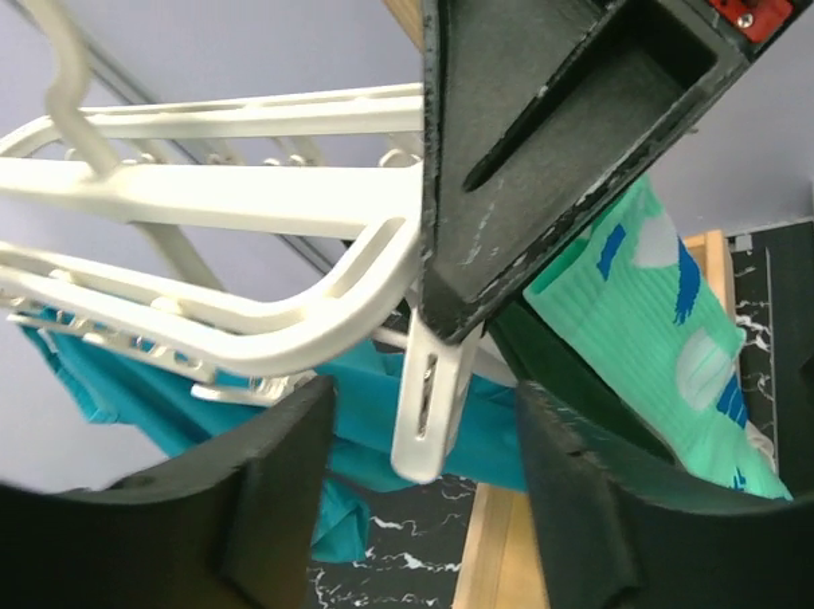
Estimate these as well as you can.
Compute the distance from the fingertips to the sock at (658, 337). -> I estimate 17.1 cm.
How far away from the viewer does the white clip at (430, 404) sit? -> That's 13.8 cm.
